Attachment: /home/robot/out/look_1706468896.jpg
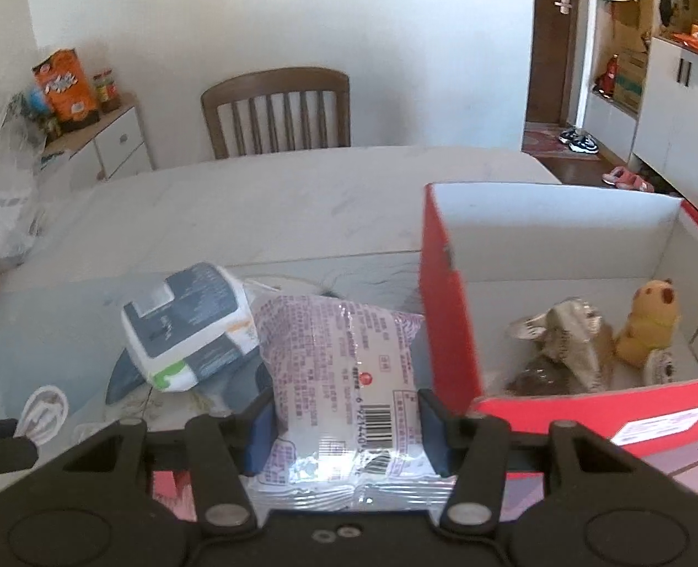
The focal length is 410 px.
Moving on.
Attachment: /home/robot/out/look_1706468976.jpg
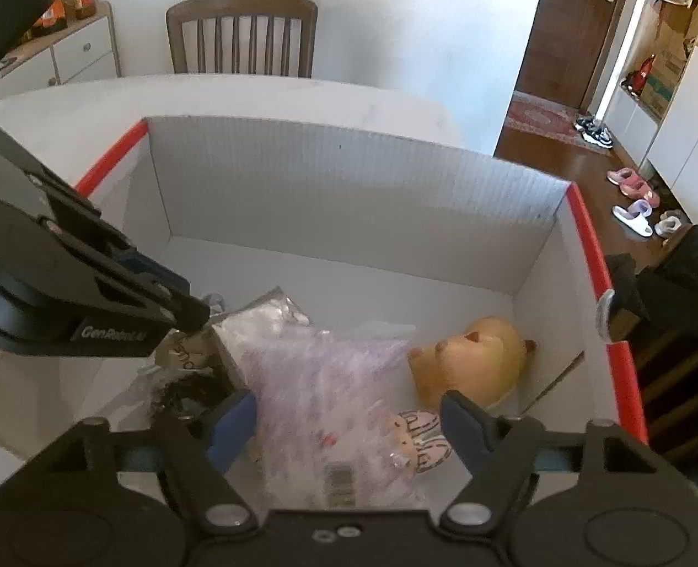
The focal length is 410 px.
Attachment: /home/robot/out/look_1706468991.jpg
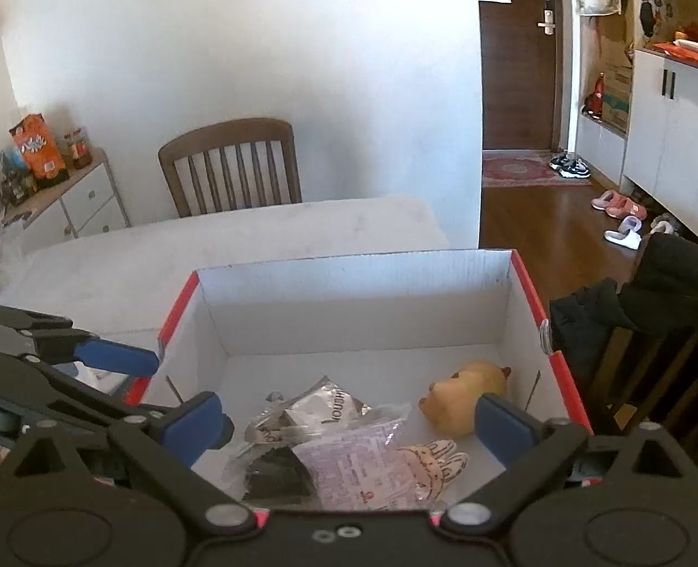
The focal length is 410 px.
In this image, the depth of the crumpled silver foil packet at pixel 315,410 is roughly 28.4 cm.
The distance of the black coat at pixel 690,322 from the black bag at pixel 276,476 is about 53.1 cm.
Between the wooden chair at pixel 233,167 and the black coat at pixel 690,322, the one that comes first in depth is the black coat.
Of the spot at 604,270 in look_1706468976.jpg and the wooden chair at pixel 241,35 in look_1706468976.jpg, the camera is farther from the wooden chair at pixel 241,35 in look_1706468976.jpg.
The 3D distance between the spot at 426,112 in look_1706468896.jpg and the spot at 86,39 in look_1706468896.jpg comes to 116.5 cm.
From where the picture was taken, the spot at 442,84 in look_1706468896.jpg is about 117.3 cm away.
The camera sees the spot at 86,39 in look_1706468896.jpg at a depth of 96.4 cm.
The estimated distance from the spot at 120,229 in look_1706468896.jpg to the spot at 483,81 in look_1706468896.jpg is 114.4 cm.
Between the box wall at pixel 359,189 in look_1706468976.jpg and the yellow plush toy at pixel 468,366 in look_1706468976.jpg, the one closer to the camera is the yellow plush toy.
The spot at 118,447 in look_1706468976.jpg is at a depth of 7.4 cm.
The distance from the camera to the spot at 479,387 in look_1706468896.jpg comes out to 17.8 cm.
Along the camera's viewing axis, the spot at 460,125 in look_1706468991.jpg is 121.8 cm out.
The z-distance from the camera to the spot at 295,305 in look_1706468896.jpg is 14.6 cm.
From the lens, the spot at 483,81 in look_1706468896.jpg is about 116.3 cm away.
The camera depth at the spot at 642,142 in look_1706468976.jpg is 191.0 cm.
